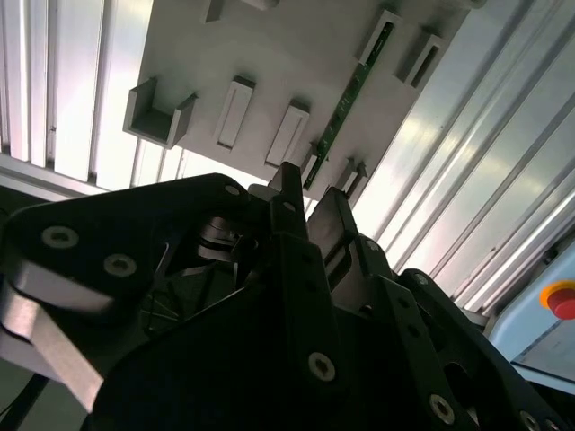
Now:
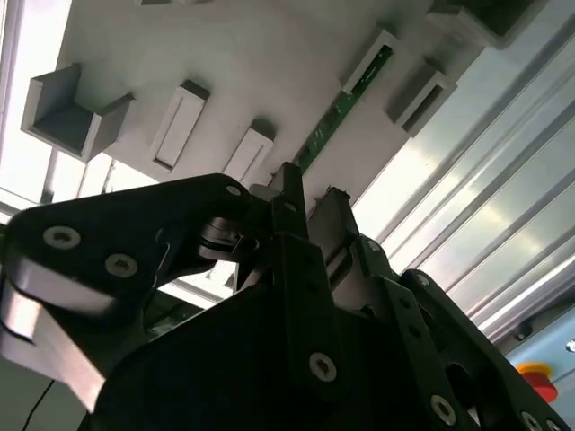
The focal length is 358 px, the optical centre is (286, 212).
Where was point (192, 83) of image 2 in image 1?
[240, 77]
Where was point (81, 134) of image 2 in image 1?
[165, 128]
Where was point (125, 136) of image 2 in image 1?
[193, 128]
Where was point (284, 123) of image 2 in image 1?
[316, 97]
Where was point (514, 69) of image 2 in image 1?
[497, 24]
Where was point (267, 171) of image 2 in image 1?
[307, 140]
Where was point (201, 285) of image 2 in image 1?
hidden
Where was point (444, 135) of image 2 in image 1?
[447, 88]
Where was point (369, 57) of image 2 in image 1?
[376, 33]
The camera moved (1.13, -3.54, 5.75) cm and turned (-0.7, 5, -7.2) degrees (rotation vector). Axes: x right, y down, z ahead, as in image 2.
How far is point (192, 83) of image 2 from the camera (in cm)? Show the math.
Match in image 1: (240, 77)
Lens distortion: small
Corrected for the turn = (240, 77) rotated by (0.7, -5, 7.2) degrees = (226, 63)
Shift in x = 226 - 192 = 34 px
Pixels from centre = 226 - 286 = -60 px
Depth = (focal length * move right - pixels from centre * move ahead) / shift = (358 * 1.13 - (-60) * 5.75) / 34 = (404.54 - (-345)) / 34 = 749.54 / 34 = 22.0 cm
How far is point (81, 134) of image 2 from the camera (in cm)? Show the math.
Match in image 1: (165, 128)
Lens distortion: small
Corrected for the turn = (165, 128) rotated by (0.7, -5, 7.2) degrees = (141, 103)
Shift in x = 141 - 81 = 60 px
Pixels from centre = 141 - 286 = -145 px
Depth = (focal length * move right - pixels from centre * move ahead) / shift = (358 * 1.13 - (-145) * 5.75) / 60 = (404.54 - (-833.75)) / 60 = 1238.29 / 60 = 20.6 cm
